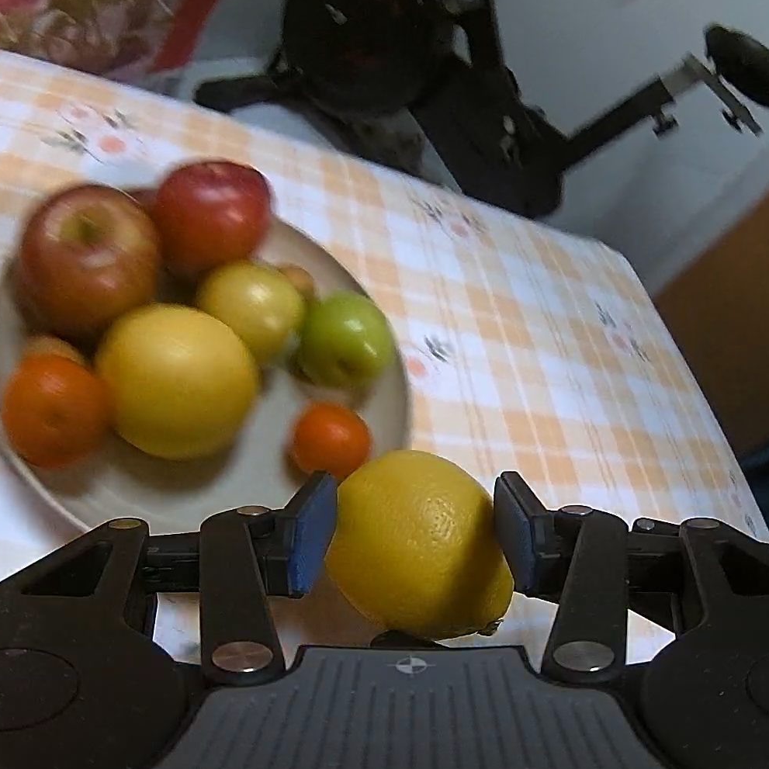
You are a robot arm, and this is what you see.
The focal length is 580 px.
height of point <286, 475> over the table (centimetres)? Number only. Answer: 0
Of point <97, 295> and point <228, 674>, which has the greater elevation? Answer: point <228, 674>
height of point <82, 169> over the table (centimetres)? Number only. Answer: 0
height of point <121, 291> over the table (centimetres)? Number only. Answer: 5
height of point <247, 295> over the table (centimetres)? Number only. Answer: 5
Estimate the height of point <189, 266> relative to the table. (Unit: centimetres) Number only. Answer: 4
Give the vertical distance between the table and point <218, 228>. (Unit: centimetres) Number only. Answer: 5
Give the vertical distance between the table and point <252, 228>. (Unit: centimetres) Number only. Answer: 5
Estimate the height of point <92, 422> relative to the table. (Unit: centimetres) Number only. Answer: 4
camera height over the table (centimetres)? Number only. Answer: 22
